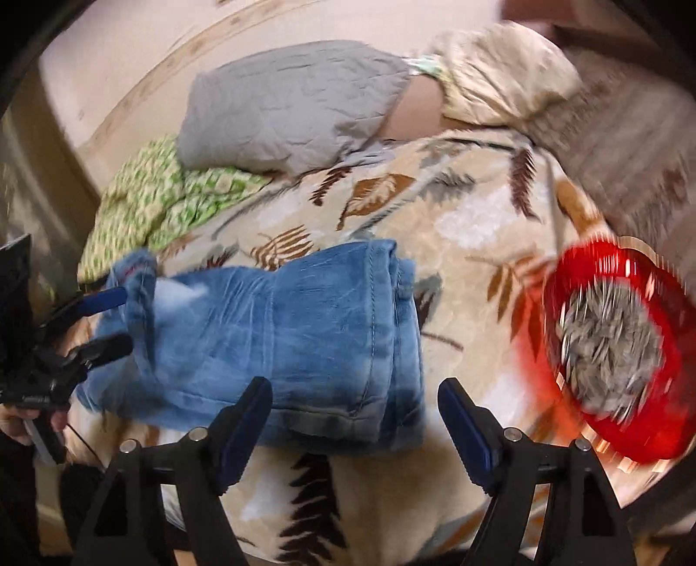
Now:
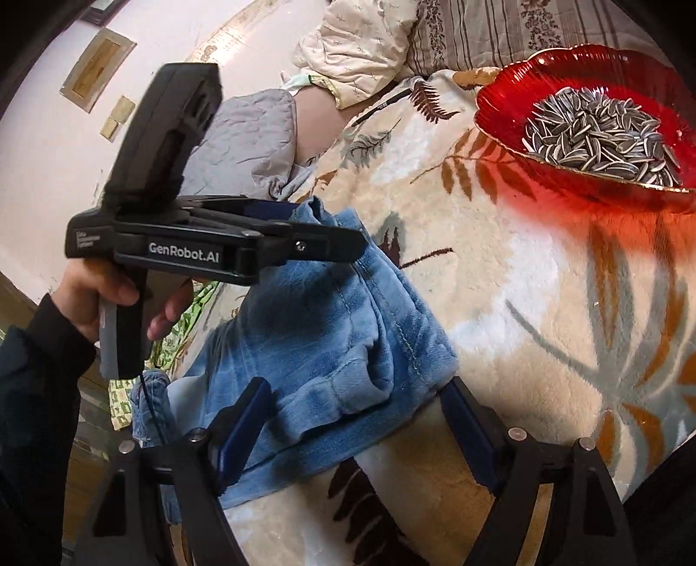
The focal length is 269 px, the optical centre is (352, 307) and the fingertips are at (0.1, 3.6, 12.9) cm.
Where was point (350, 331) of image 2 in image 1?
[368, 374]
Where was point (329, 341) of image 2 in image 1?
[348, 373]
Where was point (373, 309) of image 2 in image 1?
[390, 368]
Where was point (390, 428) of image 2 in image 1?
[363, 454]
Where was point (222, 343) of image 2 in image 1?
[245, 297]
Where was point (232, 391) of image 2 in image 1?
[243, 351]
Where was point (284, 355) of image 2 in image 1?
[303, 353]
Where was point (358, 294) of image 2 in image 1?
[385, 348]
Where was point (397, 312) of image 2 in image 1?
[405, 381]
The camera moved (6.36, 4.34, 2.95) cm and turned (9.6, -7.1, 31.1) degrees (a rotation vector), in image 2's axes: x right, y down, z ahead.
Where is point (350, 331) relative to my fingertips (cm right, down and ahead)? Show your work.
Same point in image 1: (368, 374)
Lens distortion: small
With the camera's turn undone = (368, 374) rotated by (-9.6, 7.1, -31.1) degrees = (450, 395)
Parallax in x = 450 - 350 = 100 px
Pixels from centre = 450 - 352 = 98 px
Depth = (focal length * move right - pixels from centre * move ahead) / parallax = (269 * 6.36 - 98 * 2.95) / 100 = (1710.84 - 289.1) / 100 = 1421.74 / 100 = 14.2 cm
Right of the camera = (x - centre x) * depth / focal length = (350 - 352) * 14.2 / 269 = -0.1 cm
Down from the camera = (y - centre y) * depth / focal length = (331 - 307) * 14.2 / 269 = 1.3 cm
From the fingertips = (right, down, depth) - fingertips = (-0.1, 1.3, 14.2) - (0.1, 3.6, 12.9) = (-0.2, -2.3, 1.3) cm
Between the fingers? no
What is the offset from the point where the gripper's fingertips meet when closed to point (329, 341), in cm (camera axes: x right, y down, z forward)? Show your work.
Same point in image 1: (348, 373)
Lens distortion: small
With the camera's turn undone = (348, 373) rotated by (-9.6, 7.1, -31.1) degrees = (430, 405)
Parallax in x = 430 - 329 = 101 px
Pixels from centre = 430 - 352 = 78 px
Depth = (focal length * move right - pixels from centre * move ahead) / parallax = (269 * 6.36 - 78 * 2.95) / 101 = (1710.84 - 230.1) / 101 = 1480.74 / 101 = 14.7 cm
Right of the camera = (x - centre x) * depth / focal length = (329 - 352) * 14.7 / 269 = -1.3 cm
Down from the camera = (y - centre y) * depth / focal length = (341 - 307) * 14.7 / 269 = 1.9 cm
From the fingertips = (right, down, depth) - fingertips = (-1.3, 1.9, 14.7) - (0.1, 3.6, 12.9) = (-1.4, -1.7, 1.8) cm
Between the fingers? no
